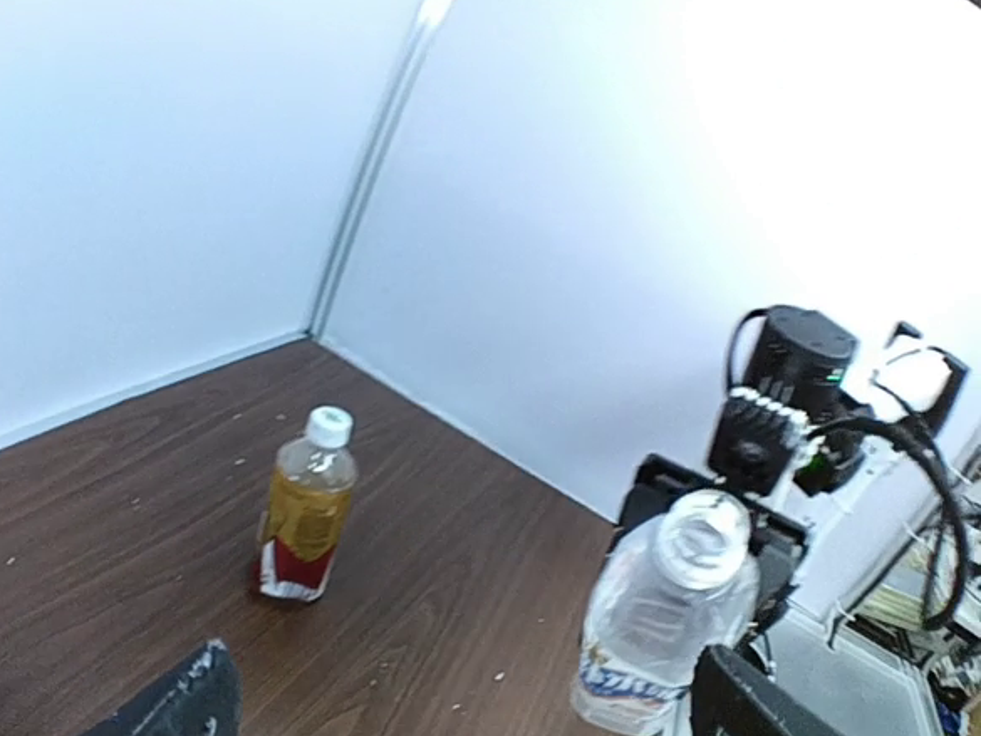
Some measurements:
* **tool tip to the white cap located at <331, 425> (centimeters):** 33.0
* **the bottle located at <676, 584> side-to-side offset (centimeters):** right by 7.2
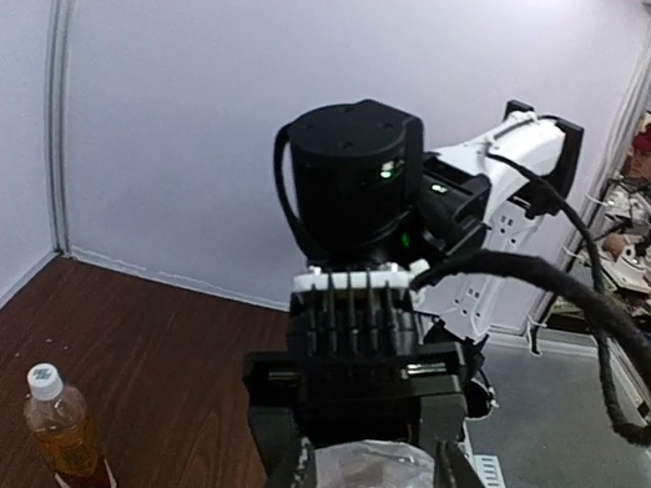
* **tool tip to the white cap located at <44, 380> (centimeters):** 33.5
